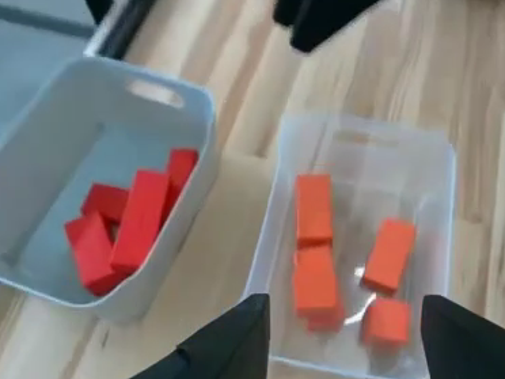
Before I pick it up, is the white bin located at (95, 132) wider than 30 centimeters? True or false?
false
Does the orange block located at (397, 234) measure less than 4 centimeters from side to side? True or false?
true
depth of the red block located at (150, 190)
36.5 centimeters
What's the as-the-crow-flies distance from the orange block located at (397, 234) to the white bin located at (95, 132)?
29.8 centimeters
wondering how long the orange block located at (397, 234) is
6.6 centimeters
